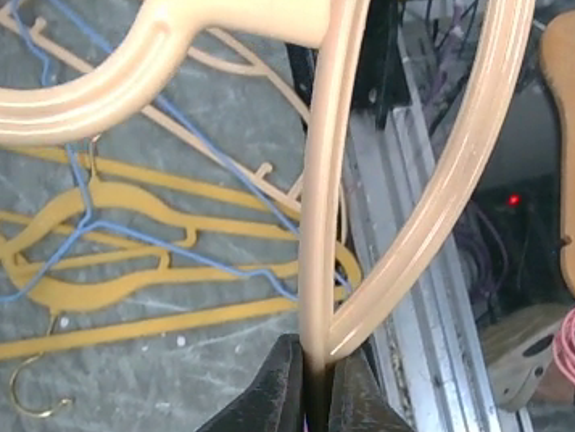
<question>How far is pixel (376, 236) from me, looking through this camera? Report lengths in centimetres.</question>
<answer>55.2 centimetres.</answer>
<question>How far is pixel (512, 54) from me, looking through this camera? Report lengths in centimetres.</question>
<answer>11.1 centimetres.</answer>
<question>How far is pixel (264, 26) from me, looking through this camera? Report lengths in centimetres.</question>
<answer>11.4 centimetres.</answer>
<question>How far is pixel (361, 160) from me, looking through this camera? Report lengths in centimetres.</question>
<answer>57.6 centimetres.</answer>
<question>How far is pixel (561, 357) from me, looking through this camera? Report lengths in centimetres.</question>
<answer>50.8 centimetres.</answer>
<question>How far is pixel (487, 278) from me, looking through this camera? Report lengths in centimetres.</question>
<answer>54.0 centimetres.</answer>
